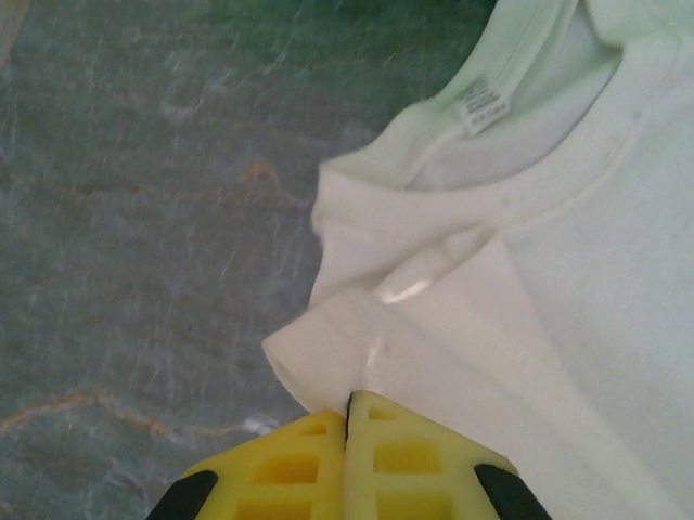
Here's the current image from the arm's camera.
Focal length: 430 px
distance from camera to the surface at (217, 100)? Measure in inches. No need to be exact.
Approximately 9 in.
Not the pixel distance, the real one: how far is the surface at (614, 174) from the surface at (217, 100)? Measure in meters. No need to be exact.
It comes to 0.20 m.
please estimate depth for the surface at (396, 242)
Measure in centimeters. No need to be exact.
Around 20 cm.
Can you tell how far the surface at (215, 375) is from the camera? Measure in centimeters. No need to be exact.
About 23 cm.
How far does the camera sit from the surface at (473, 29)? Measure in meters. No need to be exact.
That's 0.21 m.
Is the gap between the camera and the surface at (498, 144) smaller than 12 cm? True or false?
false
